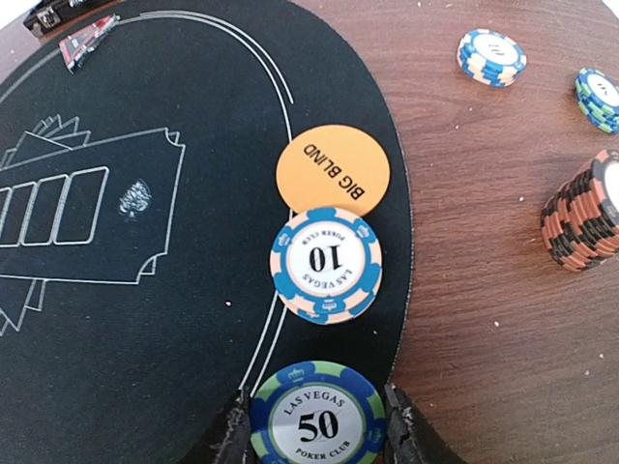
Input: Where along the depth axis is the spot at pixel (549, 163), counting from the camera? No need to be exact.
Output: The depth is 14 centimetres.
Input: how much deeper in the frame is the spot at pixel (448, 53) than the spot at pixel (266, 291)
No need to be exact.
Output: The spot at pixel (448, 53) sits 4 centimetres further back.
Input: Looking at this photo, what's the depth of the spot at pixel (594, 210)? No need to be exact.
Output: I'd say 9 centimetres.
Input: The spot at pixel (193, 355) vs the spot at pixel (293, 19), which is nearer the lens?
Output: Closer: the spot at pixel (193, 355)
